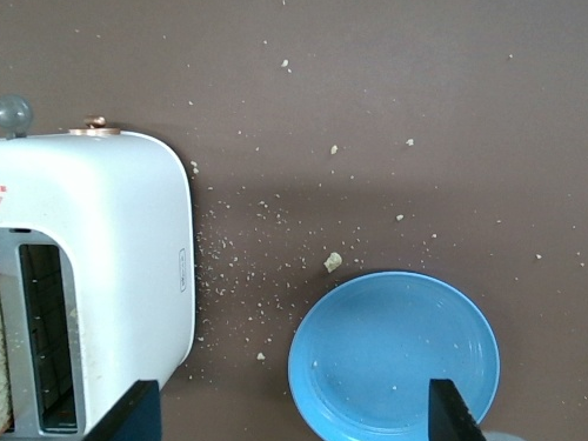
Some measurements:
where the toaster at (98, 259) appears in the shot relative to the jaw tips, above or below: above
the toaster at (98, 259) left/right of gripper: left
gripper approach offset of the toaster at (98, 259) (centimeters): 11
